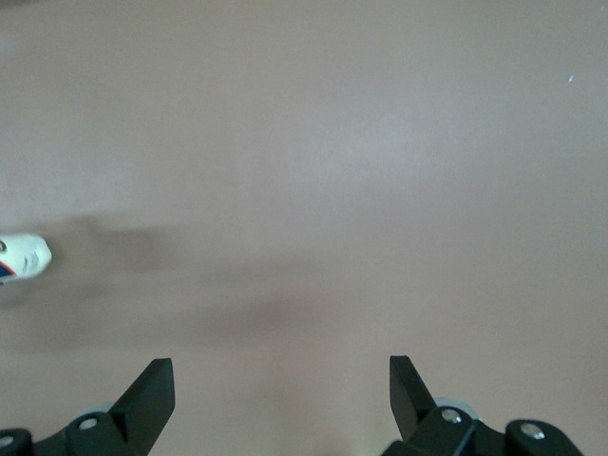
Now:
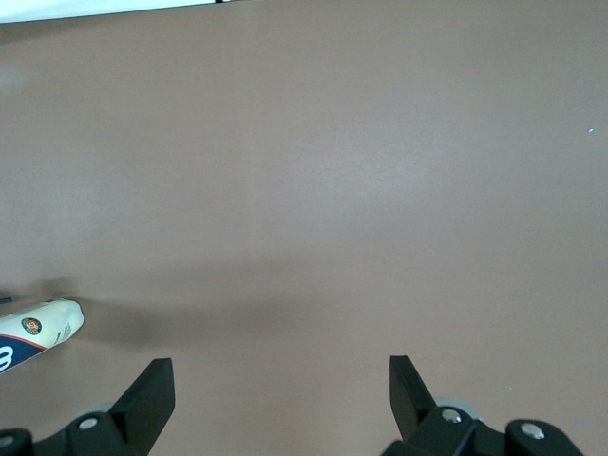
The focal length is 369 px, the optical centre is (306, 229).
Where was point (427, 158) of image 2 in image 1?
[410, 112]
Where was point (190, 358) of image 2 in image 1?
[187, 316]
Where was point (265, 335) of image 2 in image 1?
[258, 292]
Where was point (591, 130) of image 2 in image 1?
[571, 79]
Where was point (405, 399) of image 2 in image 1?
on the gripper
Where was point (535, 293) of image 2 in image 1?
[519, 241]
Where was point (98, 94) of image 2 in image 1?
[85, 61]
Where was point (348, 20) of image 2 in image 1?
out of view
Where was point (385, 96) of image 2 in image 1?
[366, 52]
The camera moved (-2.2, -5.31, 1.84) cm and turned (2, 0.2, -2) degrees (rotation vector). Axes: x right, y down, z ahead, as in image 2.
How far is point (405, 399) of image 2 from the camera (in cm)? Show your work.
In image 1: it moves with the camera, so can't triangulate
Depth by eye ≈ 12.6 cm
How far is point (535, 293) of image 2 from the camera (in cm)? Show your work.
In image 1: (519, 241)
Lens distortion: small
Without the rotation = (519, 241) rotated by (-2, -0.2, 2) degrees = (517, 261)
Parallax in y = 261 − 293 = -32 px
Pixels from centre = 261 − 229 = 32 px
Depth = (focal length × move down − pixels from centre × move ahead) / parallax = (369 × (-5.31) − 32 × 1.84) / (-32) = (-1959.39 − 58.88) / (-32) = -2018.27 / (-32) = 63.1 cm
